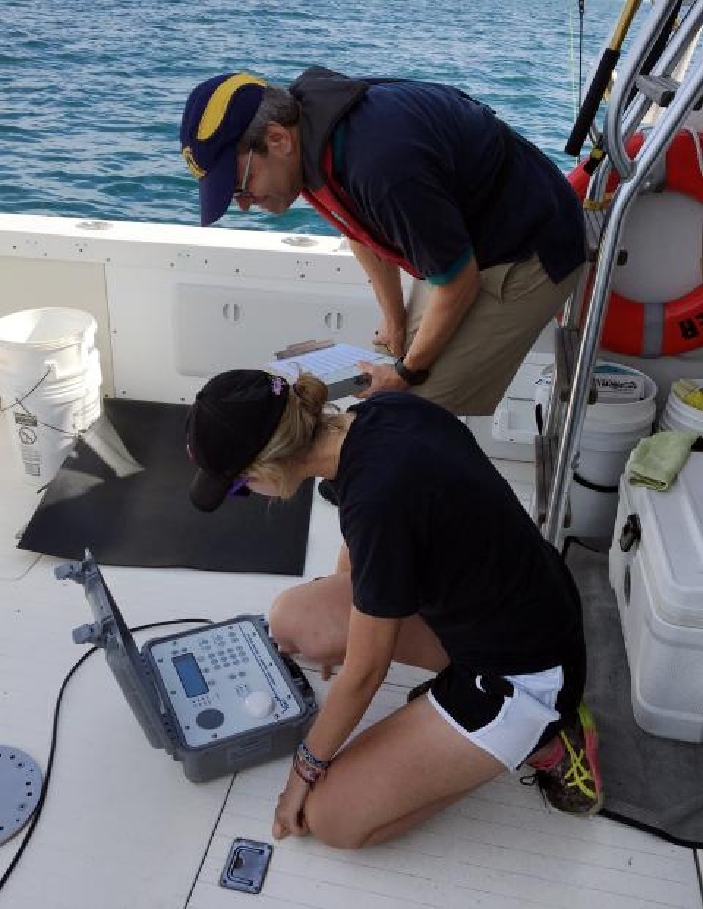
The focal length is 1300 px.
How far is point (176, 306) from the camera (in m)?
3.25
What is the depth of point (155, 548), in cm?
284.4
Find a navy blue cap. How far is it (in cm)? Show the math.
Pixel: (217, 136)
Opposite edges: (202, 224), (229, 73)
Size in the image = sqrt((229 - 202)^2 + (224 - 73)^2) = 153 px
Actual size: about 25.7 cm
Distance from the camera = focal length * actual size / size in the image = 1300 * 25.7 / 153 = 218.4 cm
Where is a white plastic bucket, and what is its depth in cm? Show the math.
Pixel: (604, 453)
Opposite edges: (585, 536), (624, 366)
Size in the image = sqrt((624 - 585)^2 + (536 - 366)^2) = 174 px
Actual size: about 38.0 cm
Distance from the camera = focal length * actual size / size in the image = 1300 * 38.0 / 174 = 283.9 cm
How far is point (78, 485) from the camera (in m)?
3.02
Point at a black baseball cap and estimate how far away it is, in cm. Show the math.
Pixel: (232, 429)
Opposite edges: (195, 505), (259, 371)
Size in the image = sqrt((259 - 195)^2 + (505 - 371)^2) = 148 px
Actual size: about 22.3 cm
Distance from the camera = focal length * actual size / size in the image = 1300 * 22.3 / 148 = 195.9 cm
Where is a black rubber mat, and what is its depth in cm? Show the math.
Pixel: (155, 504)
Opposite edges: (56, 477), (305, 542)
Size in the image = sqrt((305 - 56)^2 + (542 - 477)^2) = 257 px
Actual size: about 58.8 cm
Distance from the camera = focal length * actual size / size in the image = 1300 * 58.8 / 257 = 297.4 cm
